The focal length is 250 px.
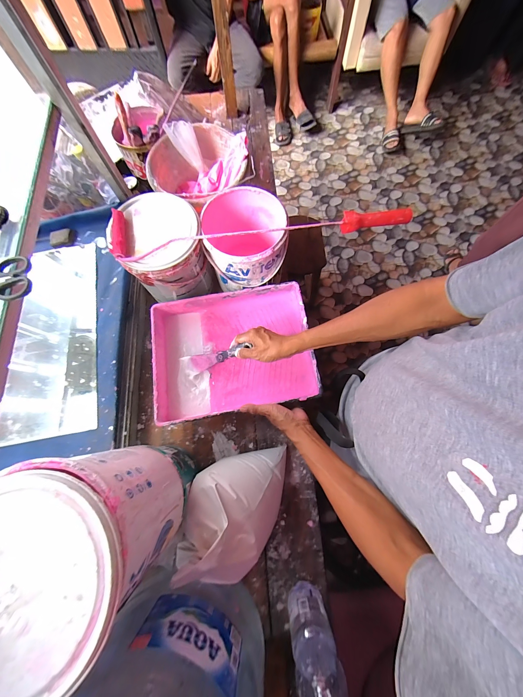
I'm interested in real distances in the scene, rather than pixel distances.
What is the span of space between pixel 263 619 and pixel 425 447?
0.52 meters

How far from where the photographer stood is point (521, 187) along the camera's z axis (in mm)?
1728

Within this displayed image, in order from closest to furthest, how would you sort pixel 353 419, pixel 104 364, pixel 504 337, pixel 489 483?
pixel 489 483, pixel 504 337, pixel 353 419, pixel 104 364

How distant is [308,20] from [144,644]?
275.6 cm

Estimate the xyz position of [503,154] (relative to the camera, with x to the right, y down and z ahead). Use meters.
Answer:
(1.777, -1.426, 1.817)

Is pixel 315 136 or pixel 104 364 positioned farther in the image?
pixel 315 136

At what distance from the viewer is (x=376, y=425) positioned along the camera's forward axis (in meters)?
0.32

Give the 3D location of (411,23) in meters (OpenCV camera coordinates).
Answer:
(0.934, -2.026, 1.542)

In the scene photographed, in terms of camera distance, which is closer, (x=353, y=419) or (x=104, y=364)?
(x=353, y=419)

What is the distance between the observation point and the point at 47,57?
14.94 inches

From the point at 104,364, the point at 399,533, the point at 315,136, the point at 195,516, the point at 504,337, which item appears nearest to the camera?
the point at 504,337

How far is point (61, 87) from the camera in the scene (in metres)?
0.42

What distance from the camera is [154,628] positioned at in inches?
12.77

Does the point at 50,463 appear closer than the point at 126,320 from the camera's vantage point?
Yes

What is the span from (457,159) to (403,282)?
1201 millimetres

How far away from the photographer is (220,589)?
0.42 m

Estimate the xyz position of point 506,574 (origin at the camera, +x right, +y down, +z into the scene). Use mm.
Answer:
(162, 150, 164)

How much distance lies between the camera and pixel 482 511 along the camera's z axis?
173 mm

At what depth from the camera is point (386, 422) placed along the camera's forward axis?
300mm

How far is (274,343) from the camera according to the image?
452mm

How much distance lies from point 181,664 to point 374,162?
95.86 inches

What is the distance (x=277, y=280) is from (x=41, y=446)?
67.0 cm

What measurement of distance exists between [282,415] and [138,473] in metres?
0.25
